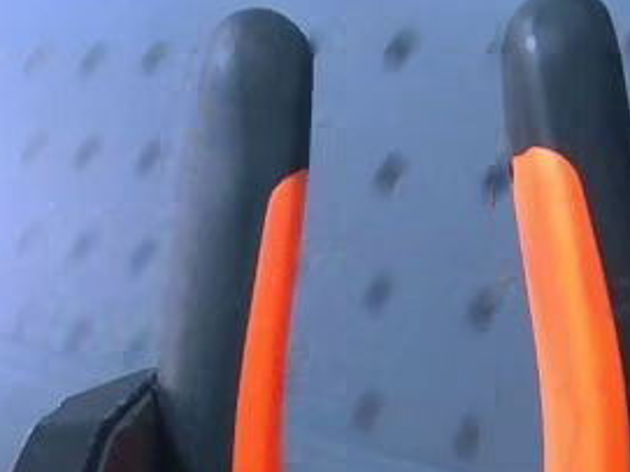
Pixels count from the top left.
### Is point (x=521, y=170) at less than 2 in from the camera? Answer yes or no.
No

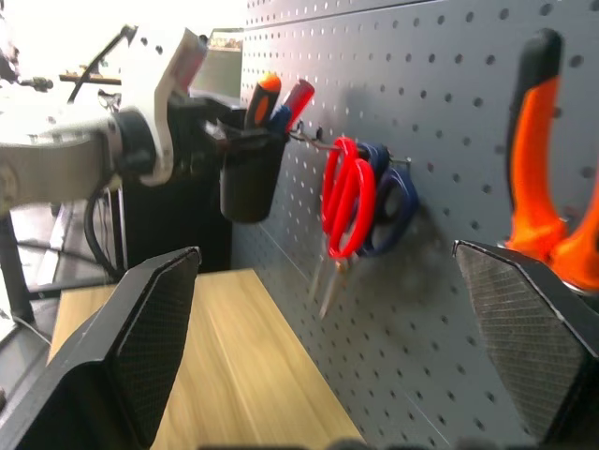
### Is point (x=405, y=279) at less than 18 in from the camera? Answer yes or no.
Yes

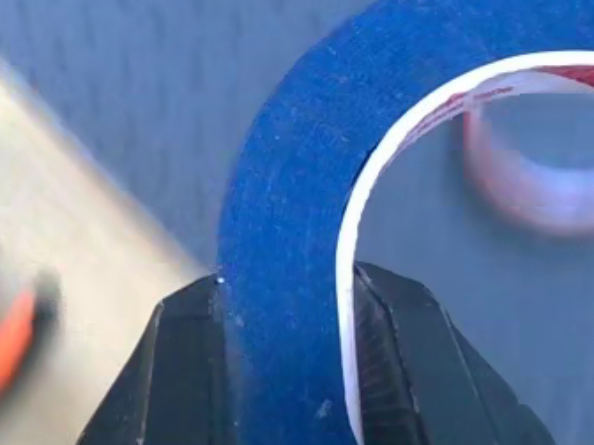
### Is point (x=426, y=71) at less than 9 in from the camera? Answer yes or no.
Yes

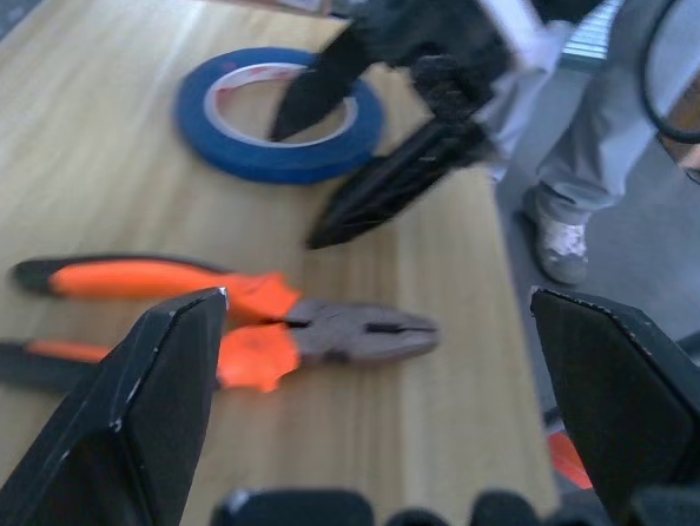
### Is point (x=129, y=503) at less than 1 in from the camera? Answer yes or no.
No

